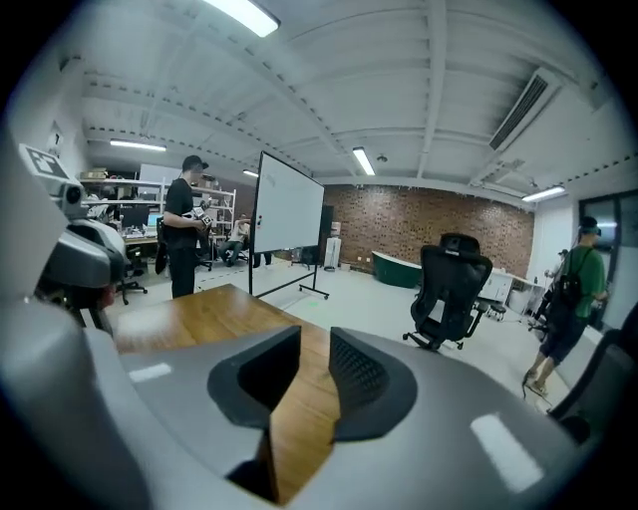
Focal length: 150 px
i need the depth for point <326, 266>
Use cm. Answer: 408.4
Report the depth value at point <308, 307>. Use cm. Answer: 212.6
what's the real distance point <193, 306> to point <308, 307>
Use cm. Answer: 173.6
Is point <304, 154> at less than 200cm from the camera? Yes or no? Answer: No
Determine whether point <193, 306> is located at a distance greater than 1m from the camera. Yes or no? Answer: No
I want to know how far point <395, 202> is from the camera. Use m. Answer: 3.651
